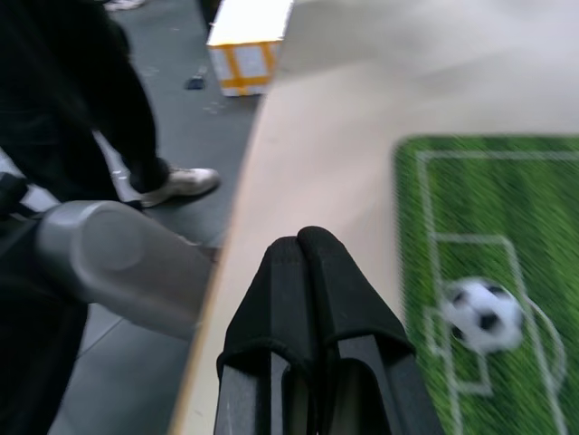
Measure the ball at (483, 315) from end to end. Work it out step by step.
Actual size ≈ 2.8 cm
Edges: (443, 315), (523, 315)
Apparent size = 523 - 443 = 80 px
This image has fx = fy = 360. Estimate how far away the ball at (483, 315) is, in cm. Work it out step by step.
Depth = focal length × actual size / apparent size = 360 × 2.8 / 80 = 12.6 cm
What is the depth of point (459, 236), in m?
0.153
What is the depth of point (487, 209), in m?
0.158
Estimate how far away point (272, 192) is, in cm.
17.4
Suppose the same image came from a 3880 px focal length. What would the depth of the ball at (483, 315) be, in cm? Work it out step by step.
Depth = focal length × actual size / apparent size = 3880 × 2.8 / 80 = 135.8 cm
